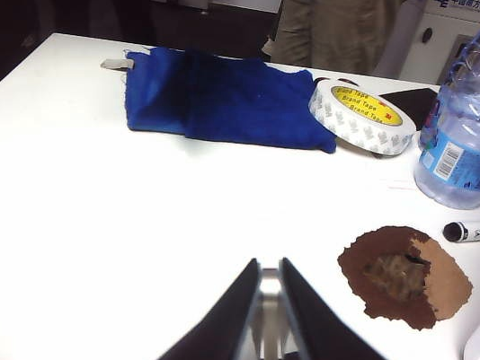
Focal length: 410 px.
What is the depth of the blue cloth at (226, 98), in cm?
48.0
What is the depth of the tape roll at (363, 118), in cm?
44.8
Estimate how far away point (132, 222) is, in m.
0.304
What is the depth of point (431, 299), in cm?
28.9
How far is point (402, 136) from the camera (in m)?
0.432
